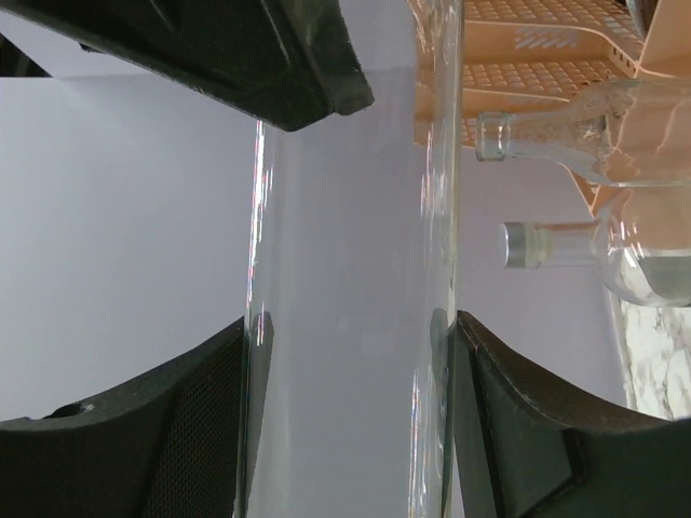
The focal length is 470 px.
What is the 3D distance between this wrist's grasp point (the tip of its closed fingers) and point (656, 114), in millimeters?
217

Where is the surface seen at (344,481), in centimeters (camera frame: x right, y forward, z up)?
(0.0, 10.5, -5.1)

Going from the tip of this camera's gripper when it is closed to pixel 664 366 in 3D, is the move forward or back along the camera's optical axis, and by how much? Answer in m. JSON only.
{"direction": "forward", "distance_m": 0.366}

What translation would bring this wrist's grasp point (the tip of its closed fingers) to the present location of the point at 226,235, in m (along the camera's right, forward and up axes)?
(-0.190, 0.605, 0.057)

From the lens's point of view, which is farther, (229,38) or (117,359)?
(117,359)

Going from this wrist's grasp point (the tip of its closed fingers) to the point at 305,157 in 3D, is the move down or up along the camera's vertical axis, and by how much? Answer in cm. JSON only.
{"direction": "up", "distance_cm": 4.5}

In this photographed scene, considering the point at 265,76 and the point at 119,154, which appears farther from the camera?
the point at 119,154

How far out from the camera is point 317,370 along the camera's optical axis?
0.11m

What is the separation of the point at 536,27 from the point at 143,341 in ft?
2.32

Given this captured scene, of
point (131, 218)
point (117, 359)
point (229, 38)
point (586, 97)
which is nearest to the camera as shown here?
point (229, 38)

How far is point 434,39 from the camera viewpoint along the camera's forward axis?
114mm

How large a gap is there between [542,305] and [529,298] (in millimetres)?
21

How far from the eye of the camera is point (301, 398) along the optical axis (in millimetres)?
109

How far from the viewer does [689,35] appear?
38.0cm

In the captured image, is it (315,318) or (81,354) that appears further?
(81,354)

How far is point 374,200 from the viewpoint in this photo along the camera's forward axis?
109 millimetres

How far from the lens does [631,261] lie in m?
0.30

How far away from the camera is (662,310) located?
1.698 ft

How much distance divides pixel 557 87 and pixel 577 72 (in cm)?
3.7

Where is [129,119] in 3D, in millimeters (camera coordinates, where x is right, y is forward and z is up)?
(-380, 849, 246)

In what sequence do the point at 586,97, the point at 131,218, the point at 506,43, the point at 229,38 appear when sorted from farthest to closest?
the point at 131,218 > the point at 506,43 > the point at 586,97 > the point at 229,38

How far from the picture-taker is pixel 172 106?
2.787 ft

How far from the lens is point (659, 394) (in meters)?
0.53

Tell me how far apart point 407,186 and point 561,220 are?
68.4 cm

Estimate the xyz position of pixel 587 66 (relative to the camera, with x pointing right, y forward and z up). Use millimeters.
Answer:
(336, 624, 267)
